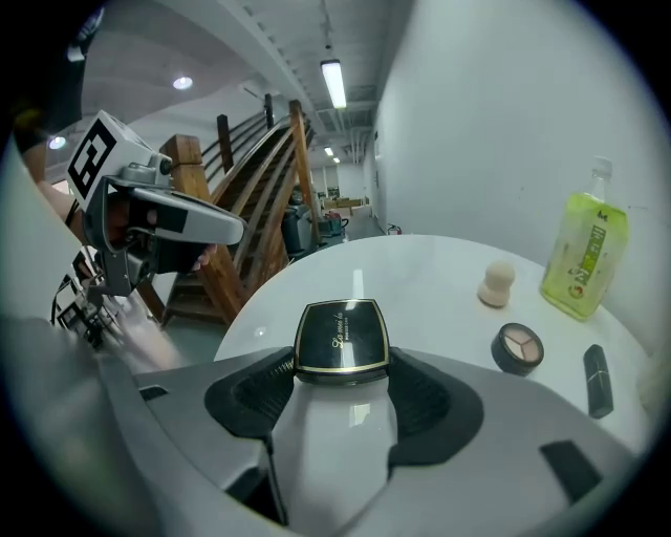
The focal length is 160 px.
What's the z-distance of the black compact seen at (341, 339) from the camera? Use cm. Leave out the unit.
10.1
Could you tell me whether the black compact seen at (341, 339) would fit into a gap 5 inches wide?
yes
